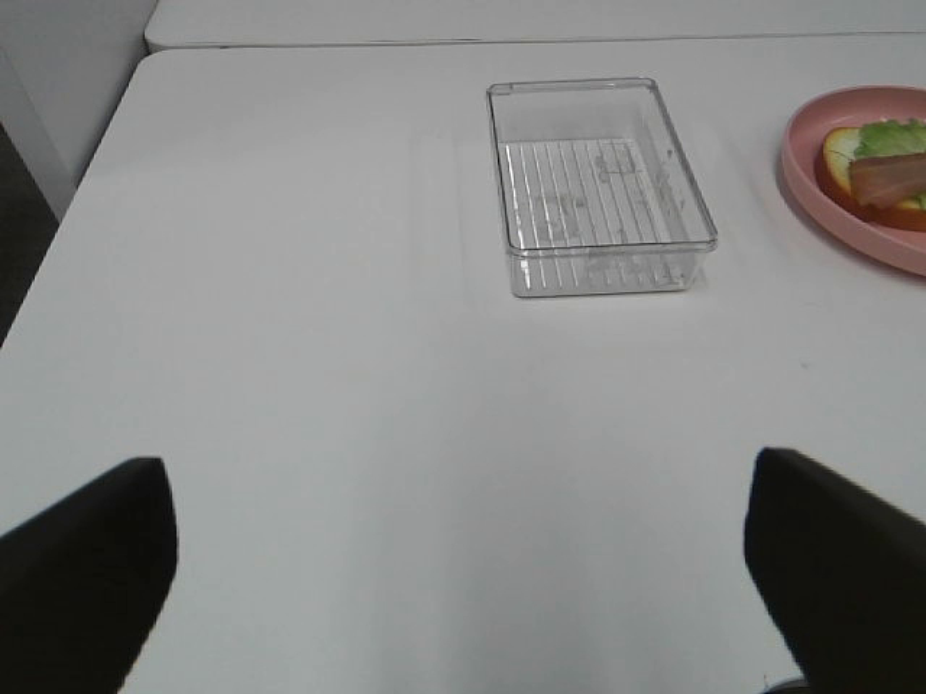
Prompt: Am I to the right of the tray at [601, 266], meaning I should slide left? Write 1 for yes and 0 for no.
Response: 0

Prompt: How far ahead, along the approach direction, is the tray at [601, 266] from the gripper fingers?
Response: Still 34.3 centimetres.

